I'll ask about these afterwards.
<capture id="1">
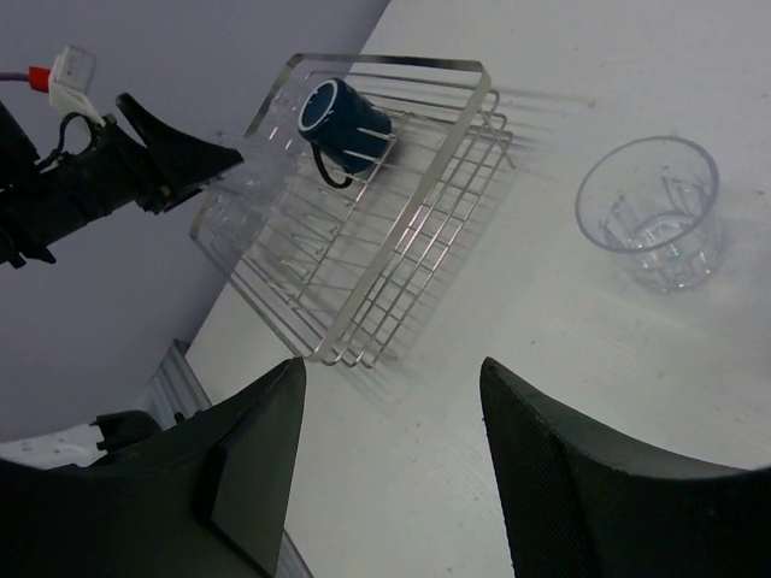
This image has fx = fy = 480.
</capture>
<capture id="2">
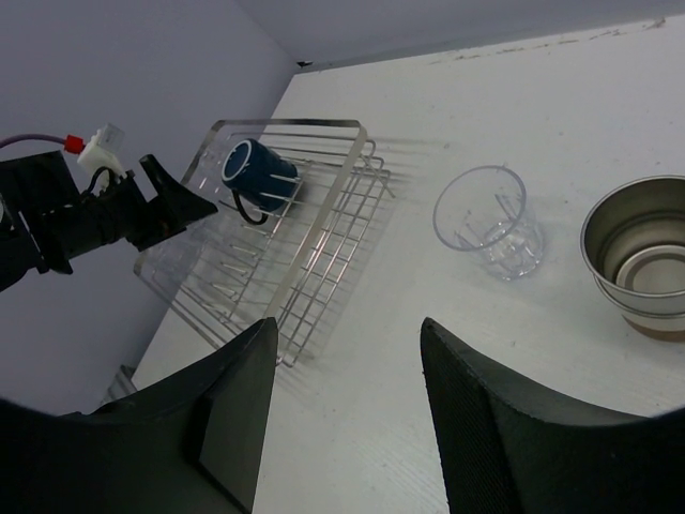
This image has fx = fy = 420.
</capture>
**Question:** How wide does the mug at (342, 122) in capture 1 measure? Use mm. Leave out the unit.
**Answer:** 89

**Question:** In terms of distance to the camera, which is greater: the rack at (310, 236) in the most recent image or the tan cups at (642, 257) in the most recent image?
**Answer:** rack

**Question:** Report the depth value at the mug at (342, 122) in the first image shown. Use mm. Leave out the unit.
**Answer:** 545

